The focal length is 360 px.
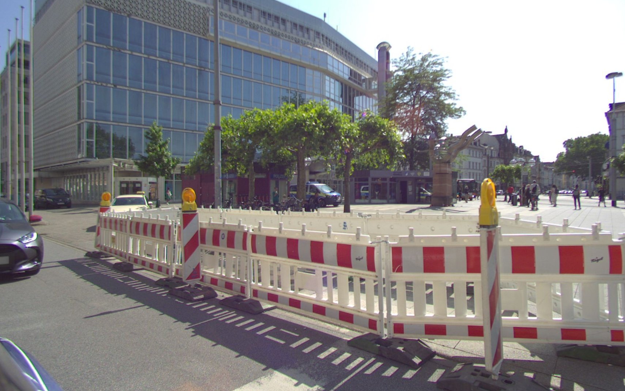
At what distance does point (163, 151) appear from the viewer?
30516 millimetres

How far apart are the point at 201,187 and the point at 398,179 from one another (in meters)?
18.6

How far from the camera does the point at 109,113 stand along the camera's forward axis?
42.3m

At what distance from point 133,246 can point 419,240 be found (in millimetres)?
5743

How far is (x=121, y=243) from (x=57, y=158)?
4874 centimetres

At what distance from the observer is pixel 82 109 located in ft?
134

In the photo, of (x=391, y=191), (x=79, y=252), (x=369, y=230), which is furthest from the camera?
(x=391, y=191)

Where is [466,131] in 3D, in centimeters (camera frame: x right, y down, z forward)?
(1097, -439, 2545)

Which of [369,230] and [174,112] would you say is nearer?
[369,230]

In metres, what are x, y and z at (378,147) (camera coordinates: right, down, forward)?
(3.97, -2.78, 21.64)

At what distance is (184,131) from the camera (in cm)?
4725

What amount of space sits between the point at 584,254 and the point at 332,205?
1000 inches

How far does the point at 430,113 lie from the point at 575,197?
29061 mm

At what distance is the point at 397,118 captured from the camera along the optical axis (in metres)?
53.9

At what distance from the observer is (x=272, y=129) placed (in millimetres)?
15884

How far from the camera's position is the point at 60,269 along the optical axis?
820 cm

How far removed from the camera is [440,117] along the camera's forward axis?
51902mm

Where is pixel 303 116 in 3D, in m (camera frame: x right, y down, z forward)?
(-0.40, -3.42, 16.17)

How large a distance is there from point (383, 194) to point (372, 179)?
8.03m

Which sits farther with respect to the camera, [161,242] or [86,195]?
[86,195]

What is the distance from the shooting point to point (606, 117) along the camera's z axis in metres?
70.3

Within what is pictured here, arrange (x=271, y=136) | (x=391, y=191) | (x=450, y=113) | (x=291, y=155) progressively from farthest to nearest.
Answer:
(x=450, y=113)
(x=391, y=191)
(x=291, y=155)
(x=271, y=136)
